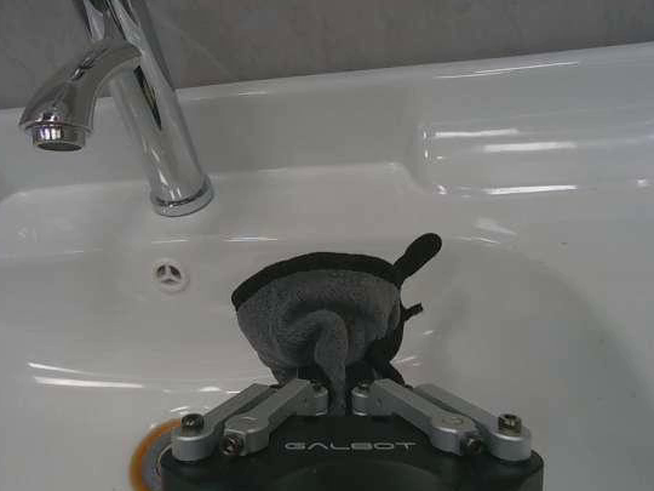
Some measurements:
Prompt: Relative to the camera, is the point at (617,303) farther off than the chrome tap seen at (128,81)? Yes or no?
Response: No

Prompt: The point at (86,318) — depth in cm? Tell me briefly.
Response: About 35.9 cm from the camera.

Prompt: How far into the scene is the point at (115,173), counting from the camera in cm? Tell me briefly.
Response: Close to 40.4 cm.

Prompt: Is the point at (256,172) nearer the camera than the point at (257,255), or is it the reverse? Tell me briefly.
Response: the point at (257,255)

